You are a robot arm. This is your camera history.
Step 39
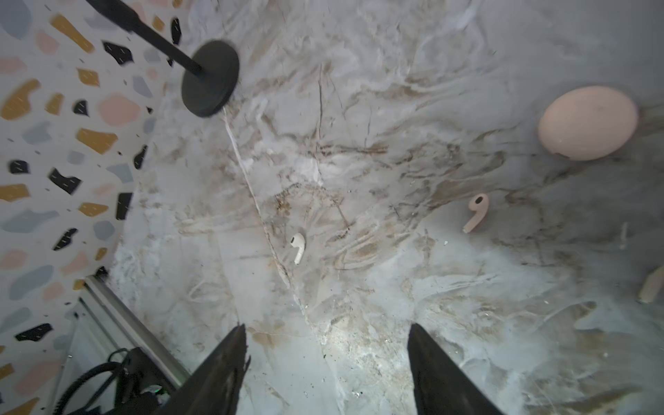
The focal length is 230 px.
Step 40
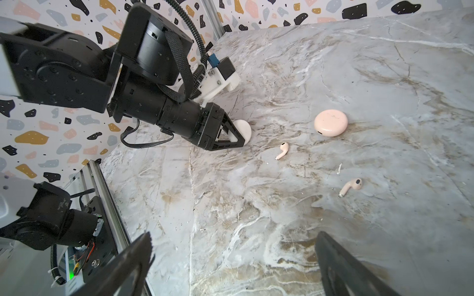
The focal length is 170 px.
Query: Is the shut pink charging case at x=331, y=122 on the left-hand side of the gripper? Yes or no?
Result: No.
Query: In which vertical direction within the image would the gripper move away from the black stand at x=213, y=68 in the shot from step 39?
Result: down
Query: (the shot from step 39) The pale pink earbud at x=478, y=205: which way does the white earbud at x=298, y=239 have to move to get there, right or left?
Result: right
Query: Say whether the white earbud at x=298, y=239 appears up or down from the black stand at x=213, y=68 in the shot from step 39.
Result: down
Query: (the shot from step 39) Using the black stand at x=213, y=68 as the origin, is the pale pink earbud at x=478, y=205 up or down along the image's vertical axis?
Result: down
